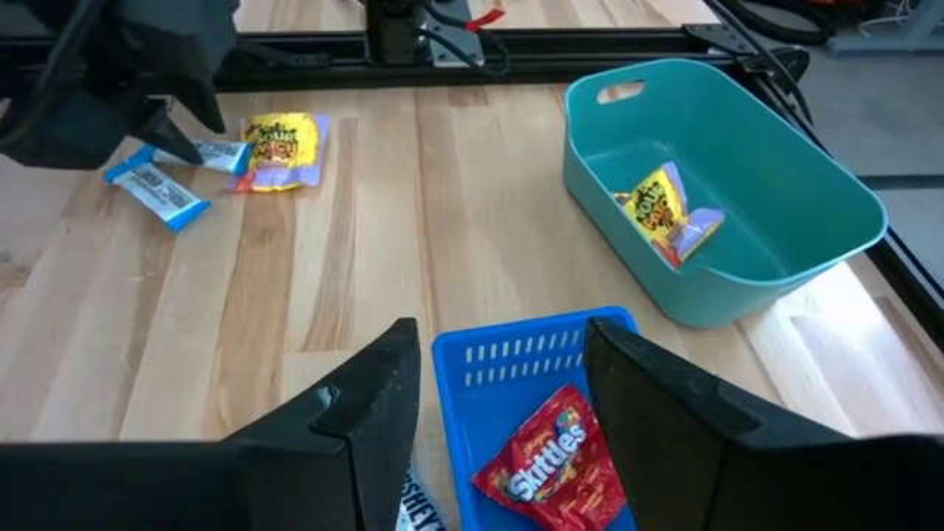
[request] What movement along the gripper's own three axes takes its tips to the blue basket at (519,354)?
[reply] 1.9 cm to the right, 9.3 cm down and 14.6 cm forward
